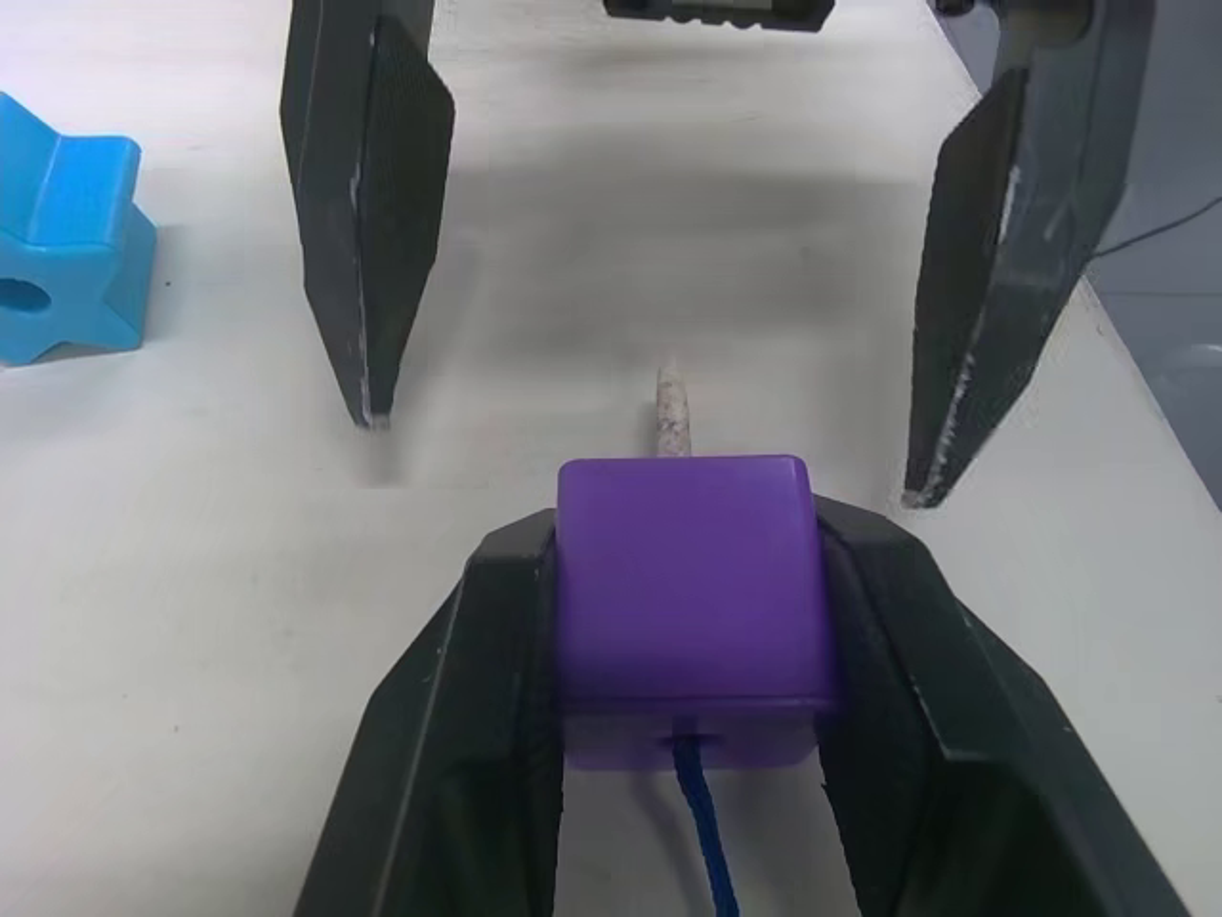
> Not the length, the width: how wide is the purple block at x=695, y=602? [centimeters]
about 2.7 cm
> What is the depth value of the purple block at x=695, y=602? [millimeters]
about 76 mm
